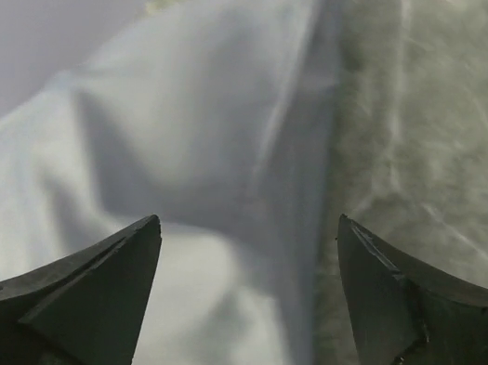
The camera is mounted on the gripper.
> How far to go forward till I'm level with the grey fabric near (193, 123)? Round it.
Approximately 0.09 m.
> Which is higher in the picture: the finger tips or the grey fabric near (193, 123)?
The grey fabric near (193, 123) is higher in the picture.
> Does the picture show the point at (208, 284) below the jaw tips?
Yes.
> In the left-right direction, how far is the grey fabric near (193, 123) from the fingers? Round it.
Looks like 0.04 m left.
